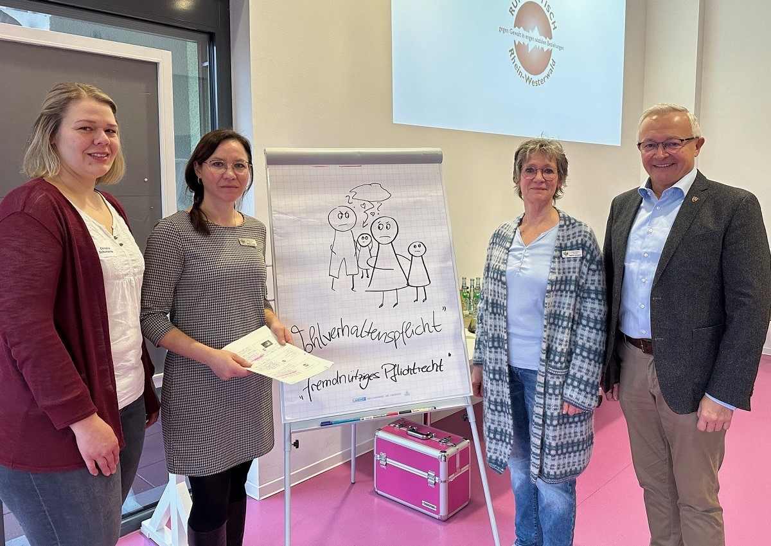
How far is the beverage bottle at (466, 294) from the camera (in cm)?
331.4
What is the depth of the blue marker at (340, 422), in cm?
182.5
